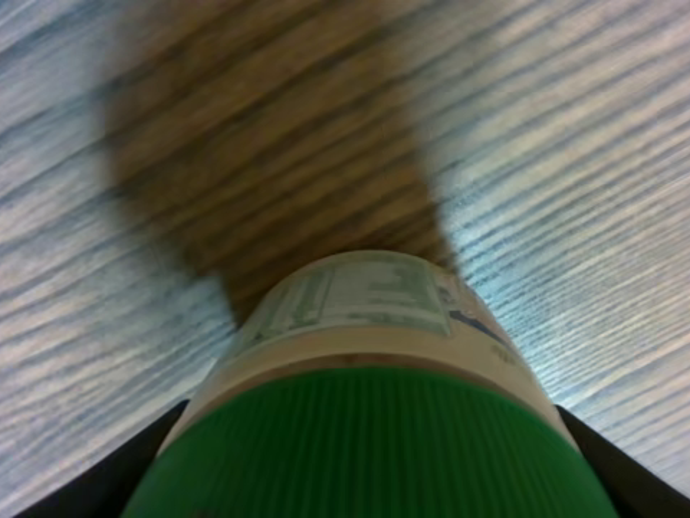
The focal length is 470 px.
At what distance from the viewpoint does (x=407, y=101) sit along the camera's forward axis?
9.7 centimetres

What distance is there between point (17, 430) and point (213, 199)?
0.089 m

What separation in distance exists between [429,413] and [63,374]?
10.5cm

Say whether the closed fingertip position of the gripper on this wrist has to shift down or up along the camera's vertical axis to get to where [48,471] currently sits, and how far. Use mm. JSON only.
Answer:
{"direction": "down", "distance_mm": 27}

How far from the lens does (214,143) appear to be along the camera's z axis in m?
0.097

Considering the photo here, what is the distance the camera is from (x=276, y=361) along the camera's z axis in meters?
0.071

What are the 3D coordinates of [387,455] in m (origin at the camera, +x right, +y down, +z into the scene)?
(0.005, 0.023, 0.053)

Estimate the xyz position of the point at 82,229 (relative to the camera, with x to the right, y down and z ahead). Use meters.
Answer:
(-0.056, -0.006, 0.104)

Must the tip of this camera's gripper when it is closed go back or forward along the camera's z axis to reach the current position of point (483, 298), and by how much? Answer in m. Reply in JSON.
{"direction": "forward", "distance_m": 0.033}

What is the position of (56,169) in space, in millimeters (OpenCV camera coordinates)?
(-57, -18, 96)

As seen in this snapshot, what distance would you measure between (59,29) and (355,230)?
68mm

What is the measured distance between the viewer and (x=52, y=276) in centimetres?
10.9

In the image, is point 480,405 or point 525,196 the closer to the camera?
point 480,405

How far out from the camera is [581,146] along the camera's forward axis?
0.107 meters

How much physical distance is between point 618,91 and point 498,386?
0.077 metres

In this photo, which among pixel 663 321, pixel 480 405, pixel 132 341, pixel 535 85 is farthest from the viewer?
pixel 663 321

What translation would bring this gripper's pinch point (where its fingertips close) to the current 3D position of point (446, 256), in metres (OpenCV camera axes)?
(0.020, -0.035, 0.024)

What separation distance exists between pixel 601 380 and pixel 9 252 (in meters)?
0.173

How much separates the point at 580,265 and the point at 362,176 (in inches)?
2.69

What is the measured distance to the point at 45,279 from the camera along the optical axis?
0.109 meters

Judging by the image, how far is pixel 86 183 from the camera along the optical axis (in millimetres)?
99

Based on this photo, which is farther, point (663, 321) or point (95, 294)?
point (663, 321)

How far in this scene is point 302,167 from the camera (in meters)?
0.102

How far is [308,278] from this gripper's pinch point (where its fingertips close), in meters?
0.035

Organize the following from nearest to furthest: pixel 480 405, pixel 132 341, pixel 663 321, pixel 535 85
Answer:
pixel 480 405
pixel 535 85
pixel 132 341
pixel 663 321

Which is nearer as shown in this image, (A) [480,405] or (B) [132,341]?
(A) [480,405]

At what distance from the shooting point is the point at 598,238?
0.122m
